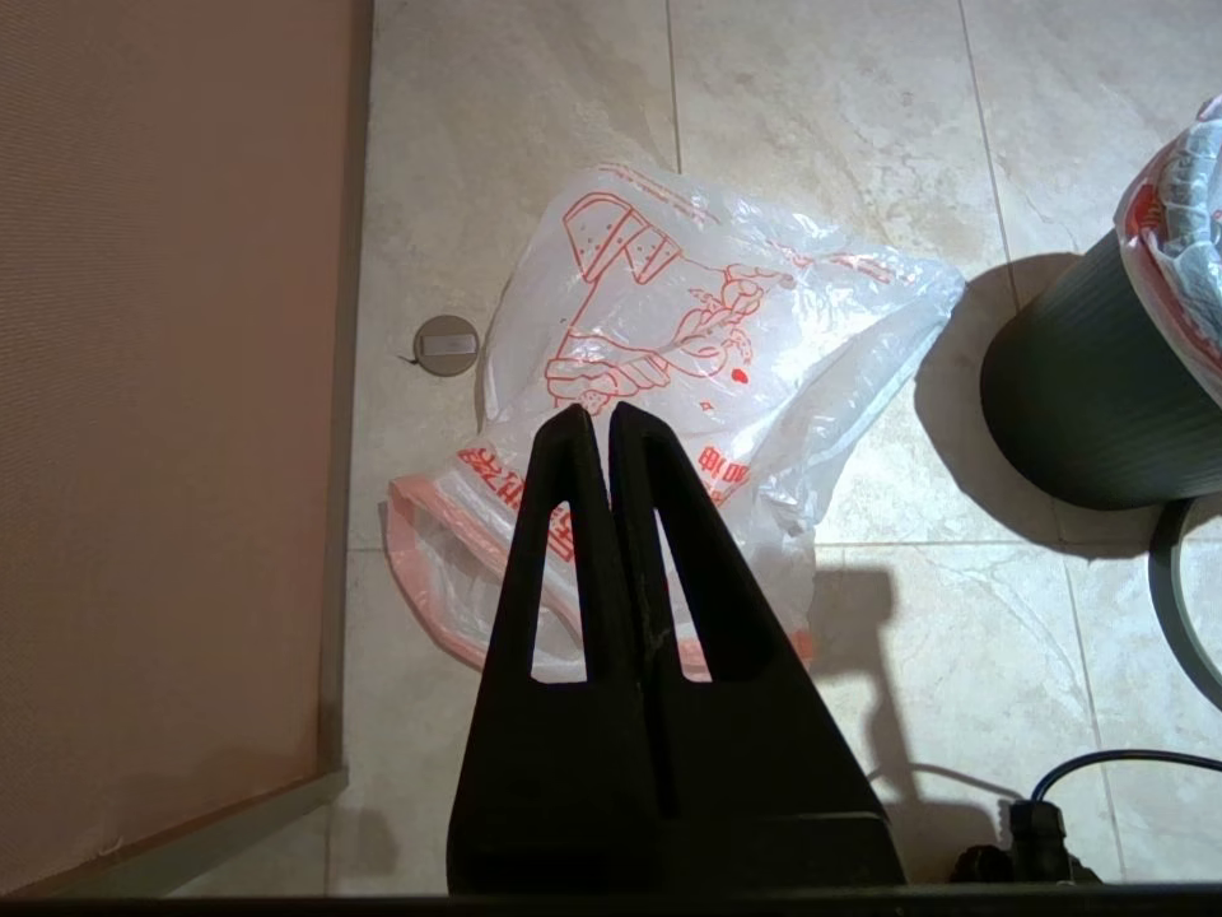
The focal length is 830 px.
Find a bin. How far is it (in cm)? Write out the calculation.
Location: (1086, 395)
Endpoints: (1025, 305), (1192, 497)
Apparent size = √((1192 - 1025)² + (497 - 305)²) = 254 px
Actual size ≈ 18.7 cm
Depth = focal length · actual size / apparent size = 830 · 18.7 / 254 = 61.1 cm
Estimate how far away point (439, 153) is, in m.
0.793
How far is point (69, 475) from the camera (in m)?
0.317
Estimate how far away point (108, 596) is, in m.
0.343
